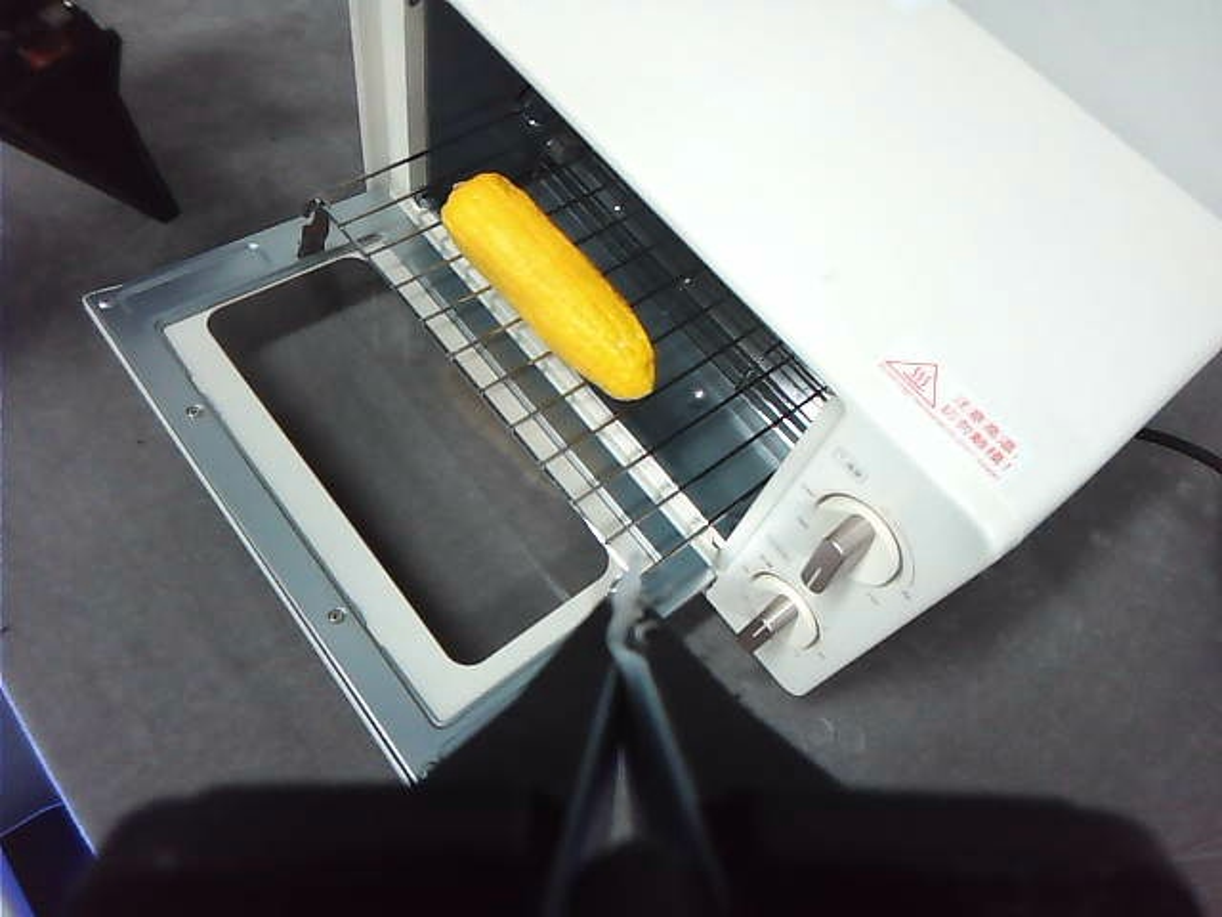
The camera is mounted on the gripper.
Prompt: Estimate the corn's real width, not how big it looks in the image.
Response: 4.2cm

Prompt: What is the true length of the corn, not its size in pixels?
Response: 13.1cm

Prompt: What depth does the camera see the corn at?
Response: 38.1cm

